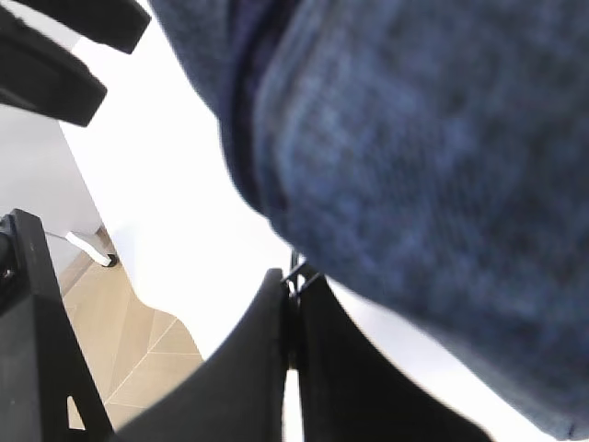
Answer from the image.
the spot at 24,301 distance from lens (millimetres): 345
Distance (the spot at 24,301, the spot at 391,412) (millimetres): 361
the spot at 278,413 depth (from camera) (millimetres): 62
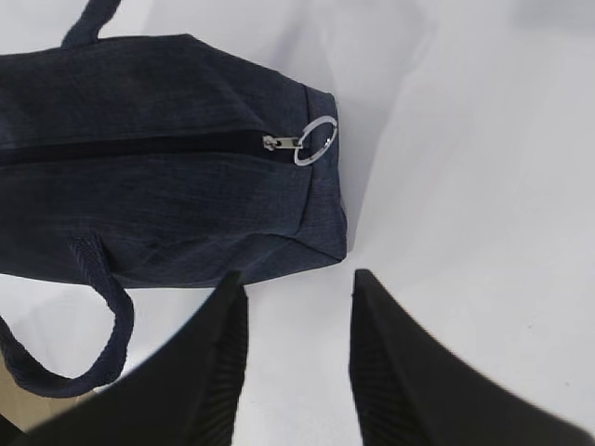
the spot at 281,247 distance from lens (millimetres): 271
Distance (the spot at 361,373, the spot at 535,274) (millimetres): 223
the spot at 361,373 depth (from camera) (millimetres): 101
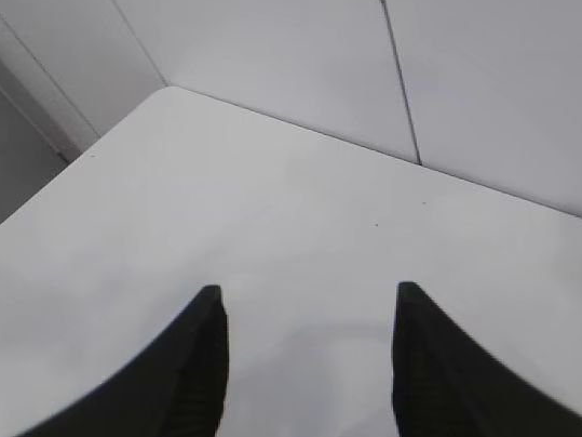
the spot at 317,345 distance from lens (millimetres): 405
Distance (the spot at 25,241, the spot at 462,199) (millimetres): 478
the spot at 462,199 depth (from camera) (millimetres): 442
